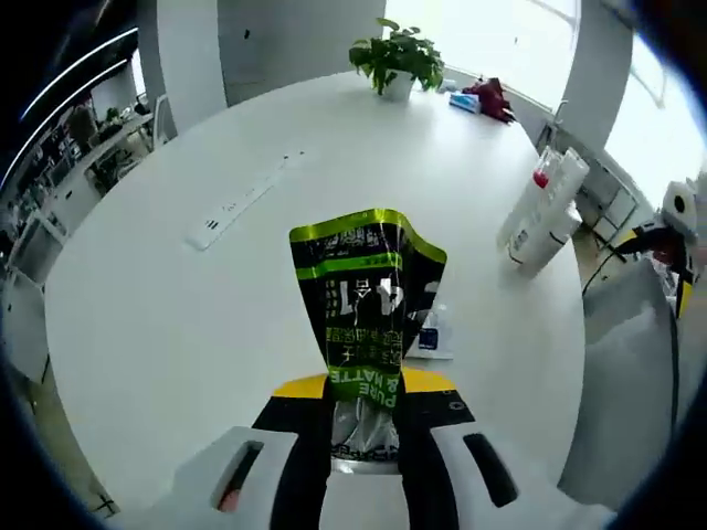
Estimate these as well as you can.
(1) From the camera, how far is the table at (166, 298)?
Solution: roughly 225 mm
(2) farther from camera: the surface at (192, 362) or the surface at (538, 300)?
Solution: the surface at (538, 300)
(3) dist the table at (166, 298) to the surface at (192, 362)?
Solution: roughly 101 mm
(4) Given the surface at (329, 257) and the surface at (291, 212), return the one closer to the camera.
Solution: the surface at (329, 257)
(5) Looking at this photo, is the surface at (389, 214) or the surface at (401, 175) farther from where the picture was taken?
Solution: the surface at (401, 175)
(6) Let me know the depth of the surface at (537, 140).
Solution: roughly 1475 mm
